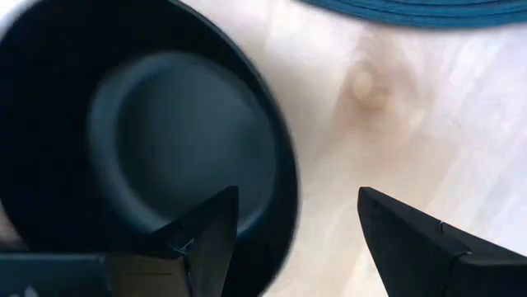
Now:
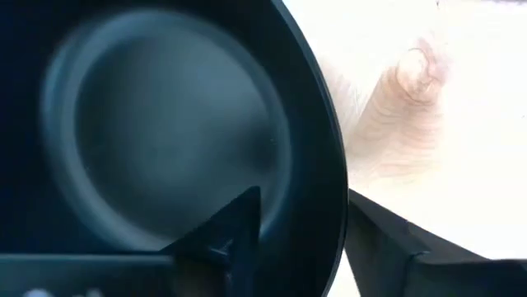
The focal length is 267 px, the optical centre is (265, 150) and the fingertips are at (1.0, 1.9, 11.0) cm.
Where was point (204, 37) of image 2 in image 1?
[198, 66]
